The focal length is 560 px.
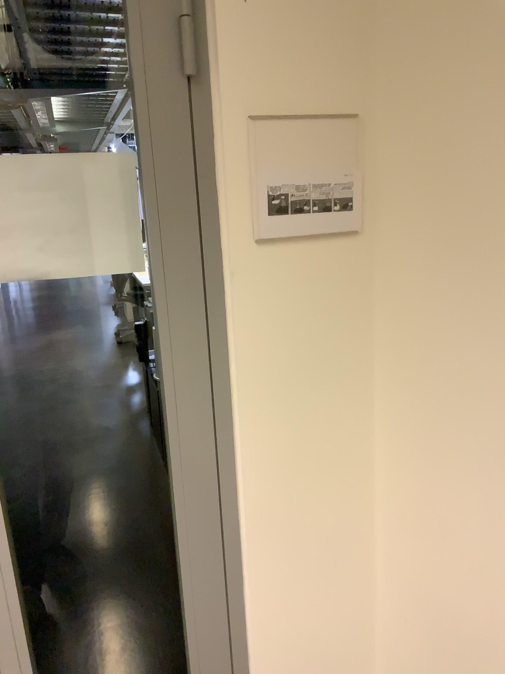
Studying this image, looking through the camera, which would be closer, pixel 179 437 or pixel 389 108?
pixel 389 108

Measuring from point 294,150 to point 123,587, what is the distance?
2033 millimetres

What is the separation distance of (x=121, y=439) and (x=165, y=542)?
4.08ft

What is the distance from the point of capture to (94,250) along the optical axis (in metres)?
1.01

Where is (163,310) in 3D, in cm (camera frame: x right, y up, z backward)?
(-16, 3, -103)

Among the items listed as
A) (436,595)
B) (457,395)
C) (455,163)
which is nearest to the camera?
(455,163)

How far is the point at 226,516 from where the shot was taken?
3.83 ft

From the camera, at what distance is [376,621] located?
1.29m

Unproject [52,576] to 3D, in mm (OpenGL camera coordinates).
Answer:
(-865, -1074, -2441)

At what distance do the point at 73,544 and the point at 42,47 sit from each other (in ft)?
7.08

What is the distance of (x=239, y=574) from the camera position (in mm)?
1188

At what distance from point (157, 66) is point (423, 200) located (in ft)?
1.63

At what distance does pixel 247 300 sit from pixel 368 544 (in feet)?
2.09

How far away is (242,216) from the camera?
3.32 ft

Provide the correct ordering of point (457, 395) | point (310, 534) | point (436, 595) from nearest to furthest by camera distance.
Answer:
point (457, 395) < point (436, 595) < point (310, 534)

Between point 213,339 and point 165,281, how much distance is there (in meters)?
0.15

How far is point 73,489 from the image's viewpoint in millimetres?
3098

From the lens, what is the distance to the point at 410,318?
1025mm

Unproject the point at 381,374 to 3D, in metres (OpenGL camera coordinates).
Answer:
(0.27, -0.09, -1.15)

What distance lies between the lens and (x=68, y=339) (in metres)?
2.31

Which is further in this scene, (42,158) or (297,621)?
(297,621)

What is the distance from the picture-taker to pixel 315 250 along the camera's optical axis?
42.2 inches

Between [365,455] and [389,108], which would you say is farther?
[365,455]
